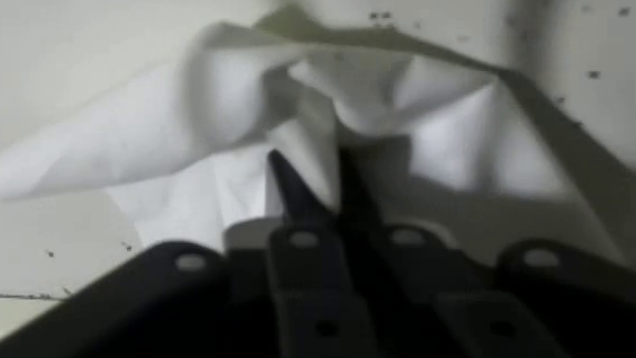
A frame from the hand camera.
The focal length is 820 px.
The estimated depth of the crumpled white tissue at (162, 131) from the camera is 0.15 m.
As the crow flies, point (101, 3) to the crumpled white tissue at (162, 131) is 0.03 m.
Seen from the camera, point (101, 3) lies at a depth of 0.15 m.
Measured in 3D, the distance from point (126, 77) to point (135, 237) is 0.06 m.
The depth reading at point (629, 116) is 0.16 m.
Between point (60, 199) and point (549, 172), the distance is 0.12 m.
